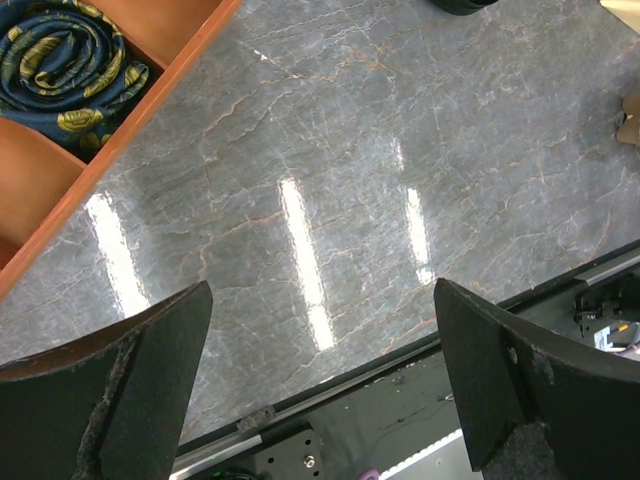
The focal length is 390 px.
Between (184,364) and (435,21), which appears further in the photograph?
(435,21)

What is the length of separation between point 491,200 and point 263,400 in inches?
13.21

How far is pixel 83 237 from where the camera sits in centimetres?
30.4

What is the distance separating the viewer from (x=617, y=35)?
0.50 meters

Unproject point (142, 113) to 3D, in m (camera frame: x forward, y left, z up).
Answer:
(0.265, 0.119, 0.085)

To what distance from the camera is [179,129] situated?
0.32 metres

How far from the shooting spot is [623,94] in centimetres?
52.4

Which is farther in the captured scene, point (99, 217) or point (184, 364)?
point (99, 217)

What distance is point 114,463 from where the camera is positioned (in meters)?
0.08

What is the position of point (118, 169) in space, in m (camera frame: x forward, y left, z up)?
(0.307, 0.157, 0.055)

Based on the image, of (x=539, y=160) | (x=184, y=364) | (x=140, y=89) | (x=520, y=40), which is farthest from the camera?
(x=539, y=160)

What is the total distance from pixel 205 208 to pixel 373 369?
0.25 m

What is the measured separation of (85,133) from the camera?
0.871 ft

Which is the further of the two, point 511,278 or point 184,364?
point 511,278

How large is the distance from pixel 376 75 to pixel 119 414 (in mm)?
367

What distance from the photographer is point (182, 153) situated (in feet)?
1.06

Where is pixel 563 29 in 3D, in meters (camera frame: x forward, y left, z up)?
(0.464, -0.293, 0.254)

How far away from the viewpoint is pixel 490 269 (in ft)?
1.55

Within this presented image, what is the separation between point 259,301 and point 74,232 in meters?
0.16

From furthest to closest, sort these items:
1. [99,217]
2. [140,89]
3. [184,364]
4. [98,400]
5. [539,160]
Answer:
[539,160]
[99,217]
[140,89]
[184,364]
[98,400]

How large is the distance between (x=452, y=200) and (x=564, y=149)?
0.19 meters

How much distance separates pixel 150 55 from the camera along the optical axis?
10.30 inches

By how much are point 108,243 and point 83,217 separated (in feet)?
0.09
